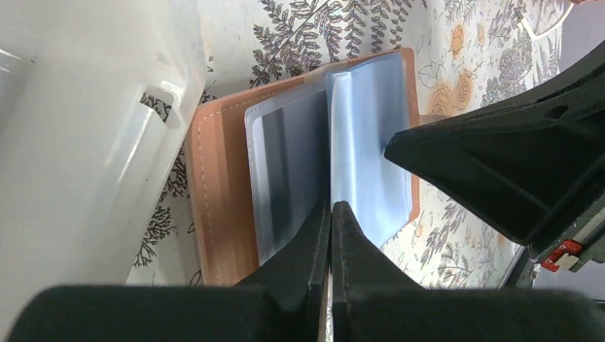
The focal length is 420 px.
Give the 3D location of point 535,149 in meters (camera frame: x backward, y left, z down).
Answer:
(-0.170, -0.100, -0.009)

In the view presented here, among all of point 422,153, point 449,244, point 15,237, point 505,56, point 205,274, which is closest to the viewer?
point 15,237

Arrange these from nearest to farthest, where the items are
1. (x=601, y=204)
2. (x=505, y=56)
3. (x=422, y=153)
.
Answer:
1. (x=601, y=204)
2. (x=422, y=153)
3. (x=505, y=56)

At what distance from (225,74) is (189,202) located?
45mm

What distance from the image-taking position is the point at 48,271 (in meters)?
0.114

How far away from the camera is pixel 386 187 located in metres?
0.212

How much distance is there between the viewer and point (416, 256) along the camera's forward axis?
27.9cm

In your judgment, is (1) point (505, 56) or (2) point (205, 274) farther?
(1) point (505, 56)

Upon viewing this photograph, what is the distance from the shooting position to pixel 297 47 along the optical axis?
0.167m

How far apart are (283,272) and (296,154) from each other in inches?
2.97

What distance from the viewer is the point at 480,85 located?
32.1cm

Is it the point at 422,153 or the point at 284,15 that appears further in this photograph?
the point at 422,153

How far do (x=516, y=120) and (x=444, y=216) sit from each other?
0.145 metres

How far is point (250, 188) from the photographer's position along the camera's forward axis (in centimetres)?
13.6

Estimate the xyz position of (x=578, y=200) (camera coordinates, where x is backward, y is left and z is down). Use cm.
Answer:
(-16.5, -11.5, 1.2)

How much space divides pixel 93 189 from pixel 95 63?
3.4cm

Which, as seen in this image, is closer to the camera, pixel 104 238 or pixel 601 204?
pixel 104 238

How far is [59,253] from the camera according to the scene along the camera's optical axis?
115 millimetres

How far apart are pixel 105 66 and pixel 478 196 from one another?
0.162 metres

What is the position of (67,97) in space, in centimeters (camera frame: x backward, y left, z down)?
(-11.0, 5.9, -1.9)

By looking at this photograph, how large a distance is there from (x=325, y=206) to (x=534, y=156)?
101 mm

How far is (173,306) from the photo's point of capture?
0.034 m

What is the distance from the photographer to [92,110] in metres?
0.115
